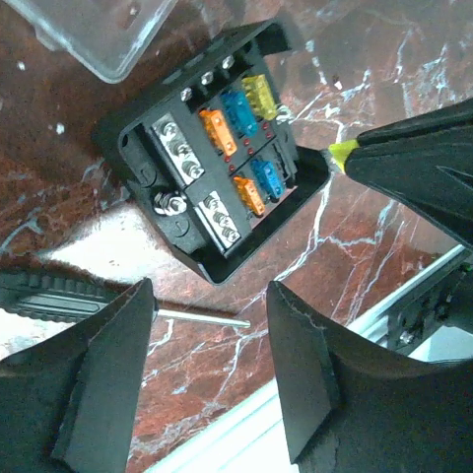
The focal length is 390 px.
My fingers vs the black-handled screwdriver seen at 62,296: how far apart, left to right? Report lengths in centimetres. About 5.4 centimetres to the left, I think.
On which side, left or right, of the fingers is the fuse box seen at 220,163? Should be right.
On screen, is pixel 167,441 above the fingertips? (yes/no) No.
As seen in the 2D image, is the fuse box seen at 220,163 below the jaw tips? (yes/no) No.
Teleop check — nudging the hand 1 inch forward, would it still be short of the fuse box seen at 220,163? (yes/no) yes
